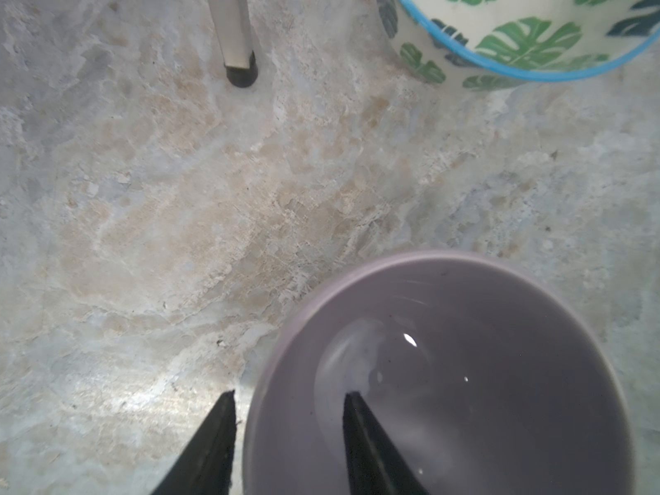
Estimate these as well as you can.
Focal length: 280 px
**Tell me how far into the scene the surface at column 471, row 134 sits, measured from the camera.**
About 6.4 inches

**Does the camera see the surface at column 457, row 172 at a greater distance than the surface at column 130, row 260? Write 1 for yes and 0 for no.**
1

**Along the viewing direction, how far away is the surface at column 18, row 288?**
About 4.6 inches

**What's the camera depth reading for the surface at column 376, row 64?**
About 6.0 inches

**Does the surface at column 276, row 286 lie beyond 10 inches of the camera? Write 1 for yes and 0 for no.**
0

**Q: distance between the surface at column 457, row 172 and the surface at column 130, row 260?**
About 6.9 inches

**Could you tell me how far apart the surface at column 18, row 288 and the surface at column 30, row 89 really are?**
About 3.7 inches

